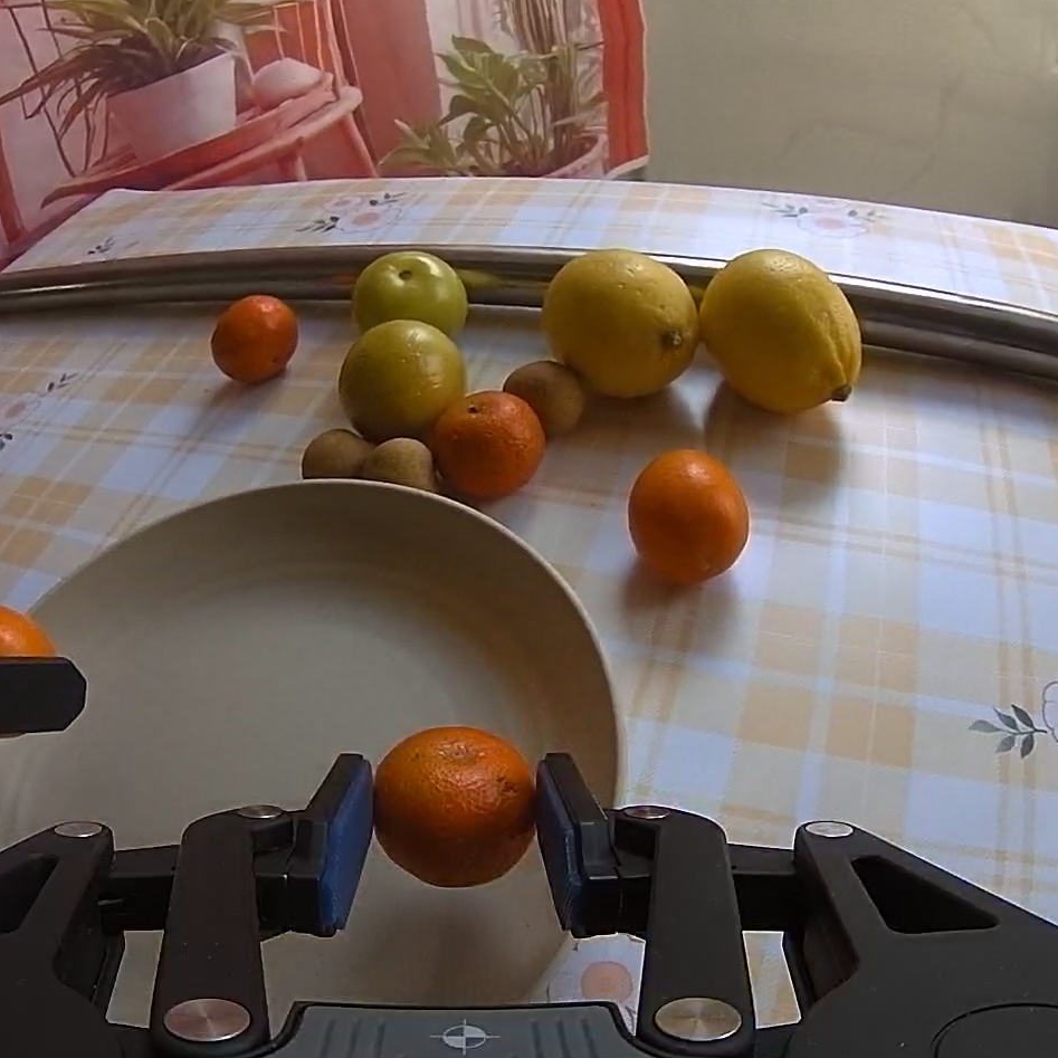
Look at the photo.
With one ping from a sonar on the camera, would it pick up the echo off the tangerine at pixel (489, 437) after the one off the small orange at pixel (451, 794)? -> yes
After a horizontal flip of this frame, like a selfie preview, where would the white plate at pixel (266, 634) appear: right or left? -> right
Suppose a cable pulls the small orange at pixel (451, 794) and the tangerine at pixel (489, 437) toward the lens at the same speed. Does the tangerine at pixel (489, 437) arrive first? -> no
